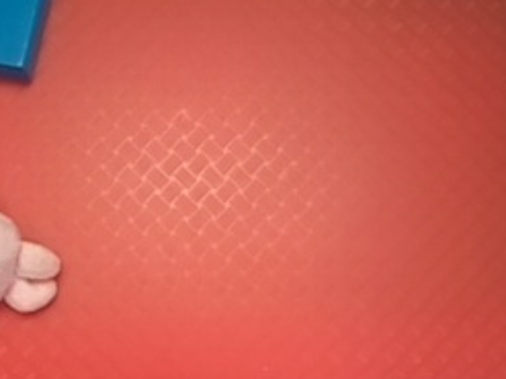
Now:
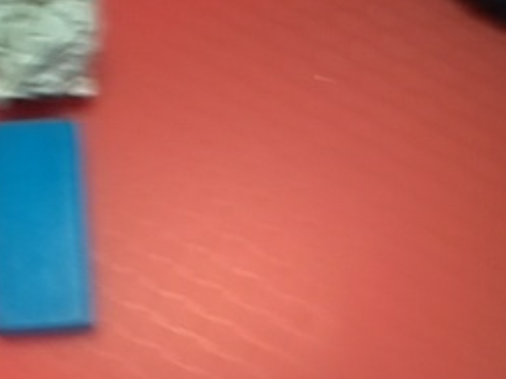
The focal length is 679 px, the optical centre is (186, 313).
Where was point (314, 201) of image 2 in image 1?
[210, 39]
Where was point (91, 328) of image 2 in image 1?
[27, 79]
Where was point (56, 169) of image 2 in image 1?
out of view
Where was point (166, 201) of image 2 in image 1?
[107, 13]
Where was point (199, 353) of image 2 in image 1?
[97, 119]
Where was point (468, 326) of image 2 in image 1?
[293, 154]
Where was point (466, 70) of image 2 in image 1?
out of view
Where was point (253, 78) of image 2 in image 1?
out of view
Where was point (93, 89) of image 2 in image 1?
out of view
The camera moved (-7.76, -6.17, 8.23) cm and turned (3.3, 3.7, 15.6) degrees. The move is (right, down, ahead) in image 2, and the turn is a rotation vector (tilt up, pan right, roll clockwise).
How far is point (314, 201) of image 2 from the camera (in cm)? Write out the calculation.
Match in image 1: (210, 39)
Lens distortion: small
With the camera's turn undone = (210, 39) rotated by (-3.3, -3.7, -15.6) degrees = (99, 92)
Shift in x = 99 - 314 = -215 px
Pixels from centre = 99 - 186 = -87 px
Depth = (focal length * move right - pixels from centre * move ahead) / shift = (679 * (-7.76) - (-87) * 8.23) / (-215) = (-5269.04 - (-716.01)) / (-215) = -4553.03 / (-215) = 21.2 cm
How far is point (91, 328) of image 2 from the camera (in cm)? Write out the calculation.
Match in image 1: (27, 79)
Lens distortion: small
With the camera's turn undone = (27, 79) rotated by (-3.3, -3.7, -15.6) degrees = (-69, 174)
Shift in x = -69 - 91 = -160 px
Pixels from centre = -69 - 186 = -255 px
Depth = (focal length * move right - pixels from centre * move ahead) / shift = (679 * (-7.76) - (-255) * 8.23) / (-160) = (-5269.04 - (-2098.65)) / (-160) = -3170.39 / (-160) = 19.8 cm
